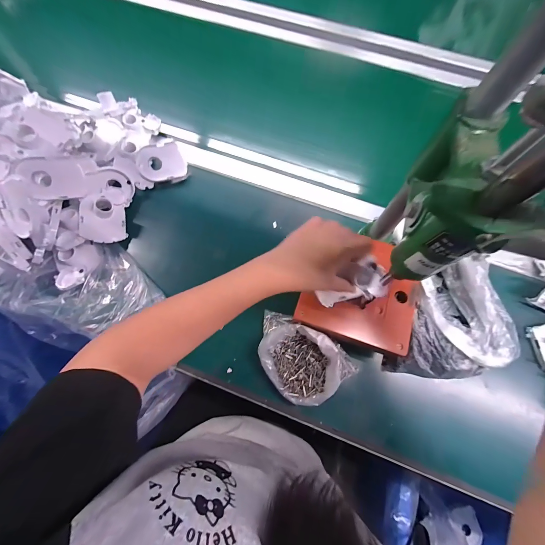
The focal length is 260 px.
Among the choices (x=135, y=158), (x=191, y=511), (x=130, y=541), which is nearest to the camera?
(x=130, y=541)

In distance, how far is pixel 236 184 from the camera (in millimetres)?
496

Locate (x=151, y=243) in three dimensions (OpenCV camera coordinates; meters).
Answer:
(-0.216, -0.052, 0.458)

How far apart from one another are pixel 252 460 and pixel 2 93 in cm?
80.7

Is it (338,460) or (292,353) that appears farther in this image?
(338,460)

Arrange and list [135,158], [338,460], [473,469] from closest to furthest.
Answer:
[473,469], [135,158], [338,460]

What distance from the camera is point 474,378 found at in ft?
1.272

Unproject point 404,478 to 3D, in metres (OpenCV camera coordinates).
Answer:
(0.238, 0.371, 0.461)

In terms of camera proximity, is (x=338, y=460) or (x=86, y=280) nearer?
(x=86, y=280)

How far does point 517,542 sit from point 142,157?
0.643m

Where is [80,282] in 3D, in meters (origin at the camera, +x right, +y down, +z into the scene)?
(-0.305, 0.016, 0.407)

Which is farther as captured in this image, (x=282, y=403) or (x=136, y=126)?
(x=136, y=126)

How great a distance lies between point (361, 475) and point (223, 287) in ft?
1.704

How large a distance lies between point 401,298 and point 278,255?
0.643 feet

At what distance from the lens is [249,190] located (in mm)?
491

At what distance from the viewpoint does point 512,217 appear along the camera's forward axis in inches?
6.60

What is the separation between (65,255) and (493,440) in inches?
26.47

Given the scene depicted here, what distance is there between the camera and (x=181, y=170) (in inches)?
19.20

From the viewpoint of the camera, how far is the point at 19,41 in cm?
95.3

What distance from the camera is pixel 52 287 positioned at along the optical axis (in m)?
0.407

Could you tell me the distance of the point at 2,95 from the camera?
1.664 ft

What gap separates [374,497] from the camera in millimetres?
495

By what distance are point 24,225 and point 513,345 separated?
2.405 ft
